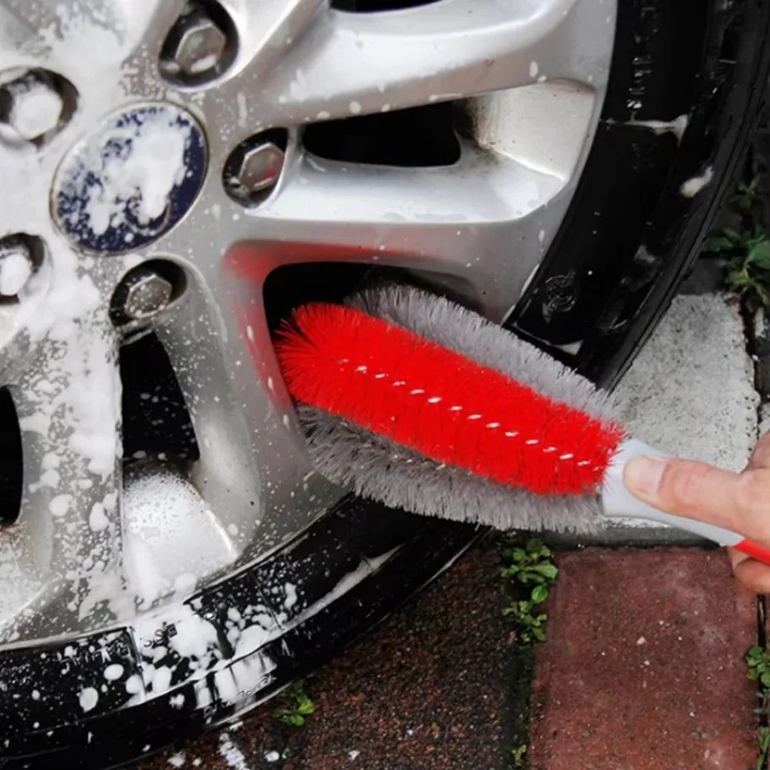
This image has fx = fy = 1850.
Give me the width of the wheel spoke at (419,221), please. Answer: 3.9 cm
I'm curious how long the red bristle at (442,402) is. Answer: 13.3 cm
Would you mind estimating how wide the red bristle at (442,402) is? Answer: 3.9 cm
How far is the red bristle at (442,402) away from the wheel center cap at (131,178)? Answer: 14.6 cm
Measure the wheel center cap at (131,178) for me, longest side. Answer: 5.9 cm
